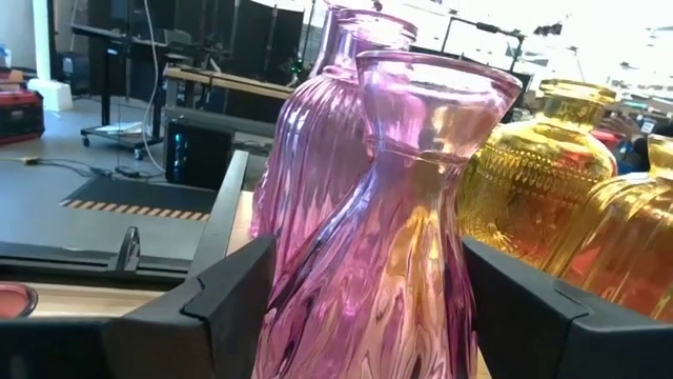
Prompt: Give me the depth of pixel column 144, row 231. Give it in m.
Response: 2.0

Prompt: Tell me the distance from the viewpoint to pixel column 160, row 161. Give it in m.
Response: 3.0

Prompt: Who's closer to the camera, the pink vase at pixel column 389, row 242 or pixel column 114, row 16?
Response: pink vase at pixel column 389, row 242

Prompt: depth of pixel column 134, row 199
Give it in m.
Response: 2.3

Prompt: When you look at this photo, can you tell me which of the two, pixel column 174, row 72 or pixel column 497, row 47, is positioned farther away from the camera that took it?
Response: pixel column 497, row 47

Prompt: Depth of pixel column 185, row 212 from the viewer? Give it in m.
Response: 2.3

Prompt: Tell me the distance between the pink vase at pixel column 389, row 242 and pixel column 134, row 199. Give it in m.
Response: 2.6

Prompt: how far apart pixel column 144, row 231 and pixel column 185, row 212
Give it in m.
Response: 0.3

